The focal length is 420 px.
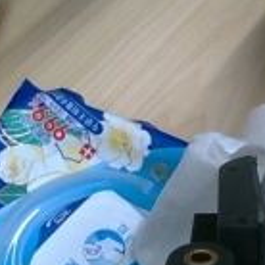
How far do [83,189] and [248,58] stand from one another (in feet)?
0.490

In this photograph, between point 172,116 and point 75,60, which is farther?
point 75,60

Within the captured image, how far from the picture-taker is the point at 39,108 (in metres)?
0.196

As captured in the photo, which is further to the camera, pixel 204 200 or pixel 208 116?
pixel 208 116

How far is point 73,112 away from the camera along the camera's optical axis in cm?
19.0

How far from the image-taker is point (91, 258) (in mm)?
151

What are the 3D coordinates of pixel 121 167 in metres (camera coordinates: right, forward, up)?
(-0.004, 0.185, -0.015)

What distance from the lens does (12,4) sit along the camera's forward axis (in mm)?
322

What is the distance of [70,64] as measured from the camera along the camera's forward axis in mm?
285

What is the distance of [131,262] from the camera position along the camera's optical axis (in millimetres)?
150

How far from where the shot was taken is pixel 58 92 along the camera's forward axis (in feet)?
0.650

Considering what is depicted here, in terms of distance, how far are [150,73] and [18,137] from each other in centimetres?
10.8

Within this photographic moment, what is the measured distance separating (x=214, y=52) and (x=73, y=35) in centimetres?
9.4

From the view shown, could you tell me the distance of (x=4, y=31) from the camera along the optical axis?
30.8 cm

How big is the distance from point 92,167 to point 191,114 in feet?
0.286

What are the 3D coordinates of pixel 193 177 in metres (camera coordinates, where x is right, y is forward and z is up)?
(0.016, 0.107, -0.012)

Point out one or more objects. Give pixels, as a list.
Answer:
- wet wipe (210,179)

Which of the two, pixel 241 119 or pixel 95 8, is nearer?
pixel 241 119
